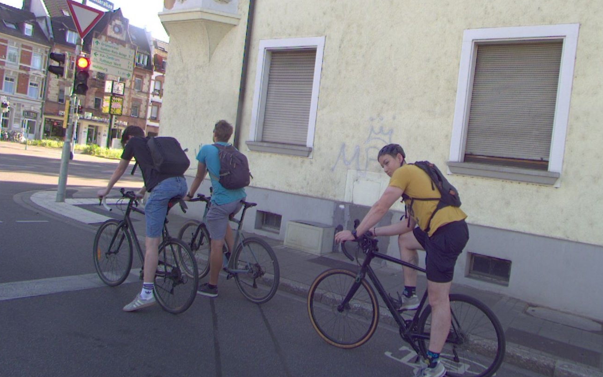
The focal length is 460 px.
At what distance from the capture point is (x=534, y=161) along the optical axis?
6.16 metres

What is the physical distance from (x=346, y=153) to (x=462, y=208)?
418cm

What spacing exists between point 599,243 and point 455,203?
10.9 feet

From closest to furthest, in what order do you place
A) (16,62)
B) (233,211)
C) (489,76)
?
1. (233,211)
2. (489,76)
3. (16,62)

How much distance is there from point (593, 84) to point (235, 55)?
6.40m

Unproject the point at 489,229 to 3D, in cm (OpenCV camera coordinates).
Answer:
(264, 56, 627)

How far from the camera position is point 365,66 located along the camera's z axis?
7.55m

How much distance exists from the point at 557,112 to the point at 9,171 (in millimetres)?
17069

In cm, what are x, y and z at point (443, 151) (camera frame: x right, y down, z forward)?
(215, -54, 676)

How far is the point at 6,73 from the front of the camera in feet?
176

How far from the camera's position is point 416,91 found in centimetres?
698

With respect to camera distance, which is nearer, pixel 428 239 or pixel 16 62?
pixel 428 239

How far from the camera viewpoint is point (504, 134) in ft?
20.9

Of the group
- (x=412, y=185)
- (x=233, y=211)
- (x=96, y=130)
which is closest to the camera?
(x=412, y=185)

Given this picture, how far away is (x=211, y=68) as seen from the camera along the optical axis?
967 cm

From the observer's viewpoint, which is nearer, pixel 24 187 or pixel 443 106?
pixel 443 106

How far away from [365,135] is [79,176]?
46.8ft

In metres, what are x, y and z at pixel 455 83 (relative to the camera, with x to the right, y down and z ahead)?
(2.30, -1.51, 6.63)

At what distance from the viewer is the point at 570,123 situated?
5.74 metres

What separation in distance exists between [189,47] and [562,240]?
8.03 metres

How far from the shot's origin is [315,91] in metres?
8.09

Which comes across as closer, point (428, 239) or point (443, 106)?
point (428, 239)

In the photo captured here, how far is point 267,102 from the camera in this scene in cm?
897
